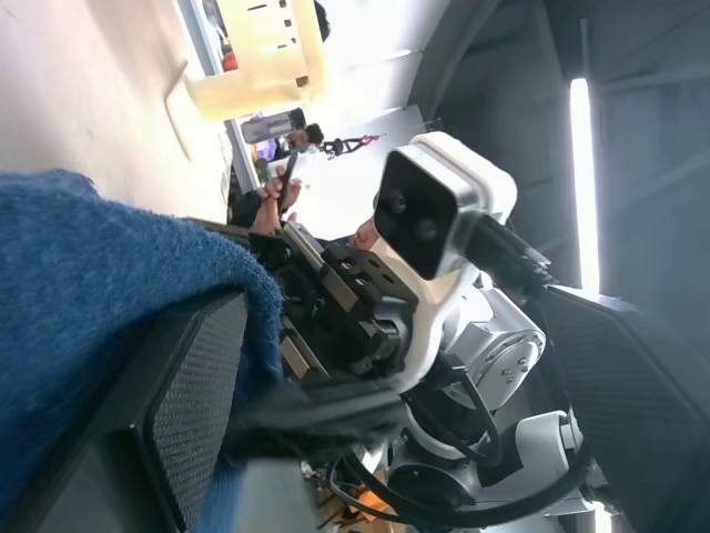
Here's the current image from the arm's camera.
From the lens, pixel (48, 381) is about 2.4in away.
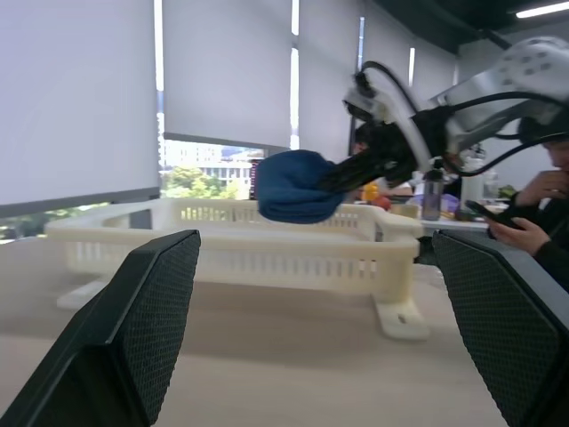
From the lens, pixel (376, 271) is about 11.1in away.
